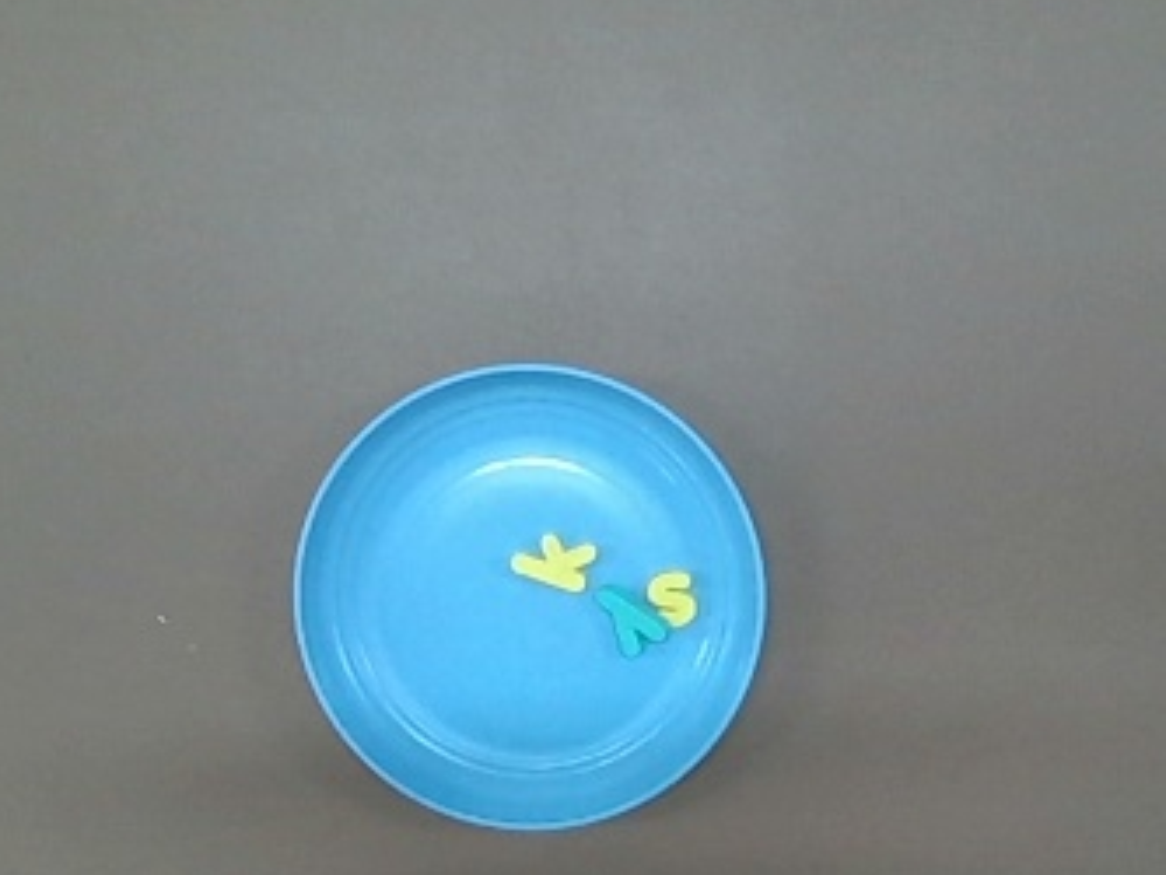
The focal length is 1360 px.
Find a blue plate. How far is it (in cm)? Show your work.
Position in the image: (414, 670)
Edge pixels: (363, 431), (697, 765)
Size in pixels = sqrt((697 - 363)**2 + (765 - 431)**2) = 472 px
Real size ~ 19.9 cm
Depth = focal length * real size / size in pixels = 1360 * 19.9 / 472 = 57.3 cm
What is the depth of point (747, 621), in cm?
57.4
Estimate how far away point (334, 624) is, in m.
0.577
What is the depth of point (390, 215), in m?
0.567
